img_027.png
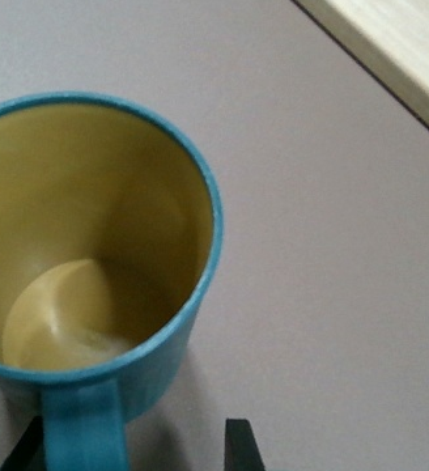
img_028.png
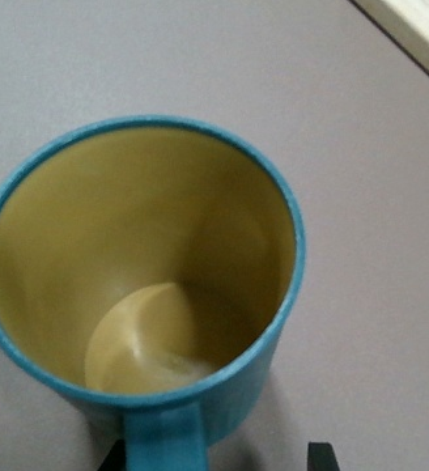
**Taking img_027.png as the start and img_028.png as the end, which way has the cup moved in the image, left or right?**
Right.

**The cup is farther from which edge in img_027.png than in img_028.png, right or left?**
Right.

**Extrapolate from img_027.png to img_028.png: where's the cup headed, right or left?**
Right.

